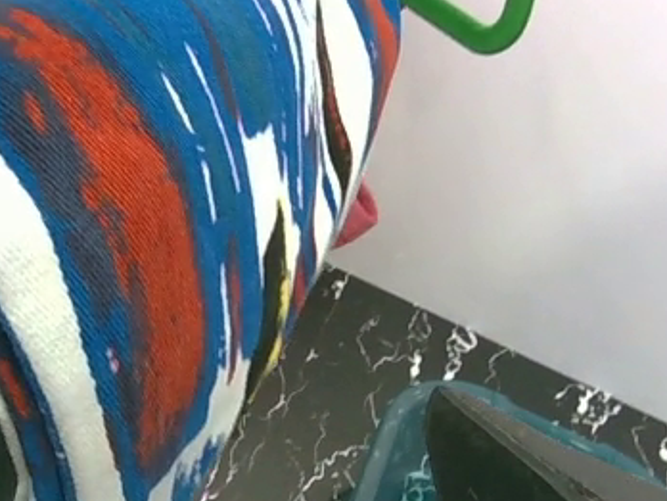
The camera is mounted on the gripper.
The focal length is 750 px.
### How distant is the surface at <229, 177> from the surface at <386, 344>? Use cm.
58.4 centimeters

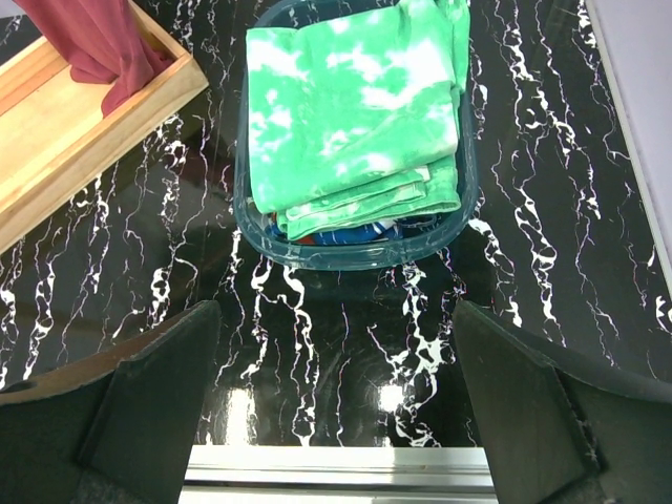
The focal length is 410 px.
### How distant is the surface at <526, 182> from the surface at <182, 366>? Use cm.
46.3 centimeters

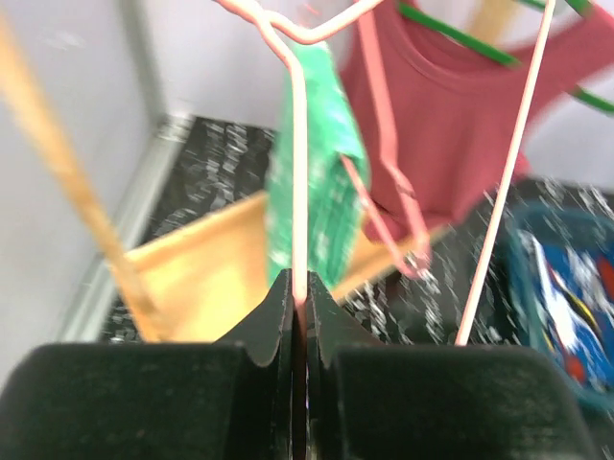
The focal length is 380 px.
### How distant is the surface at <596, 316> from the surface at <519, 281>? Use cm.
13.8 centimeters

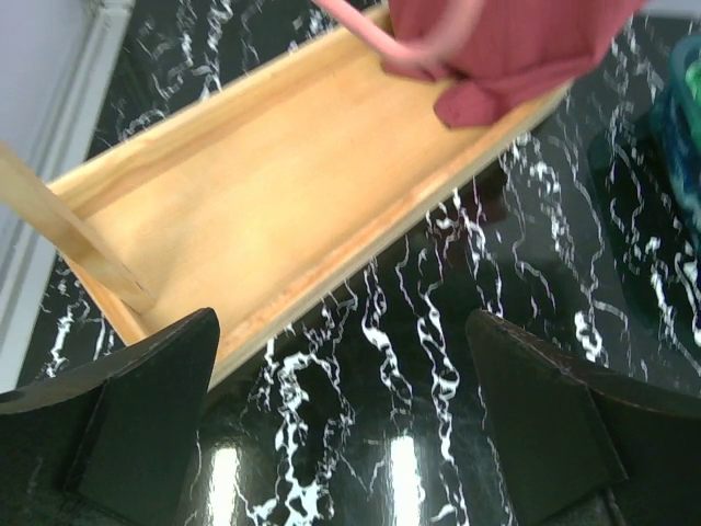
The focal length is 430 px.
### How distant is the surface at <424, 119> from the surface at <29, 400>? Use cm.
51.7 centimeters

